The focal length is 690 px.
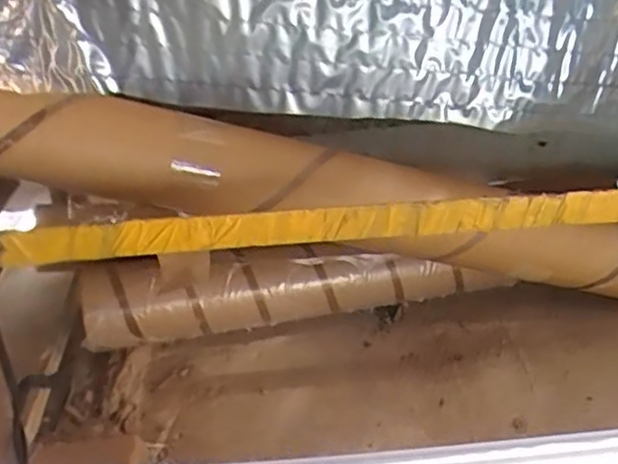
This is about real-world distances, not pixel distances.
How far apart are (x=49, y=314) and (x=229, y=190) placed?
0.356 m

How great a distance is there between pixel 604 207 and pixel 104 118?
0.449 m

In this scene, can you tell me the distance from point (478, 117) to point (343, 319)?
0.323 m

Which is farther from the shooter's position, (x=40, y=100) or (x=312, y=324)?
(x=312, y=324)

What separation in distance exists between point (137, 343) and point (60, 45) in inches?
12.97

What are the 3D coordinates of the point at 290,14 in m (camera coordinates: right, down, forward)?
(-0.017, -0.200, 0.631)

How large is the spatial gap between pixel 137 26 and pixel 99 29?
0.111 feet

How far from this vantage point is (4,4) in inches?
23.10

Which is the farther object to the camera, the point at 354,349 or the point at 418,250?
the point at 354,349

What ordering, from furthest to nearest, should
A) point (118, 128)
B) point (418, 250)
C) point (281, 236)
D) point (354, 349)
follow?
point (354, 349) > point (418, 250) > point (118, 128) > point (281, 236)

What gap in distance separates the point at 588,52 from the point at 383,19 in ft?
0.686

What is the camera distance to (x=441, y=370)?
2.534ft

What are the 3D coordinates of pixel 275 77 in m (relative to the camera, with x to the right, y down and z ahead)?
(-0.032, -0.147, 0.656)

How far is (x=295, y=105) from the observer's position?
668mm

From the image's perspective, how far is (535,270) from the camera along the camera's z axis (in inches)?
29.86

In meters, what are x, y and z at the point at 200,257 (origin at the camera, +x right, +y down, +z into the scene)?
(-0.087, 0.021, 0.550)

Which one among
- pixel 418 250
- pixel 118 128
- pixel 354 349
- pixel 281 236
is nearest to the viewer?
pixel 281 236

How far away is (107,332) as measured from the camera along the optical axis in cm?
74.5

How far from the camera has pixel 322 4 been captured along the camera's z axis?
63.8 cm

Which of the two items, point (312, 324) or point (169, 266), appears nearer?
point (169, 266)

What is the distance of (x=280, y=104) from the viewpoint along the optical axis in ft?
2.173

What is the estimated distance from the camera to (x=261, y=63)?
65.0cm

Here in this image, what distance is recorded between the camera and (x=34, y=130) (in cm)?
60.6
